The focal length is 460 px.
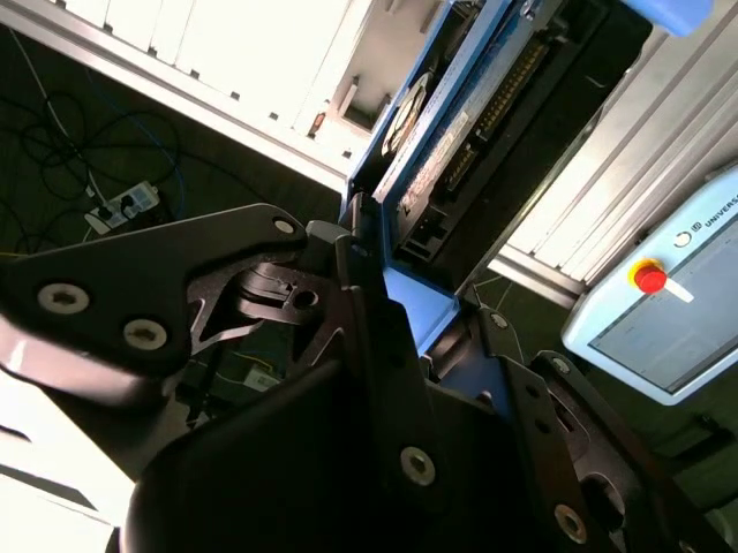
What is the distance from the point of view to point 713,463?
6.529ft

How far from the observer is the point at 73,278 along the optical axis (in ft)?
0.23

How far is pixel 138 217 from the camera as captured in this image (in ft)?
4.54

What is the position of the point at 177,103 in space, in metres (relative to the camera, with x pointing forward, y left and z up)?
(0.431, 0.182, 0.163)

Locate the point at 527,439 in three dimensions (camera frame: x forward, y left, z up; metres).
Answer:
(0.084, -0.030, -0.031)

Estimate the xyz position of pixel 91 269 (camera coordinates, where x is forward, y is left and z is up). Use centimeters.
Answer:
(7.4, 4.5, 0.1)

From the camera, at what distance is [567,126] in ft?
0.37

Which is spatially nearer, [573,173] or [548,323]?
[573,173]

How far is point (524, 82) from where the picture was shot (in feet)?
0.37

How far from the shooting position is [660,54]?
0.42 meters

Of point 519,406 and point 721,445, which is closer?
point 519,406

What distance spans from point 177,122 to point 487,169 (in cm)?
132.9

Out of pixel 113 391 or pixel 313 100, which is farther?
pixel 313 100

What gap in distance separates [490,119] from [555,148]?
1.8cm

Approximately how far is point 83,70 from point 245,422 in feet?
4.77

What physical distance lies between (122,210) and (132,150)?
177 mm

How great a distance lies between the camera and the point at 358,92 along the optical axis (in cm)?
42.4

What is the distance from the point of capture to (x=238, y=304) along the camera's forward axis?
107mm

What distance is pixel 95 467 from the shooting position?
64 mm

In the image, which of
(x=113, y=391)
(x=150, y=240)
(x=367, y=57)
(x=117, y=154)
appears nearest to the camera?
(x=113, y=391)

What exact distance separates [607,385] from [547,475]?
6.377ft

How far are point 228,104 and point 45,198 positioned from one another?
4.094 feet

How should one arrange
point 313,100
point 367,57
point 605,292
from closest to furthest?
1. point 367,57
2. point 313,100
3. point 605,292
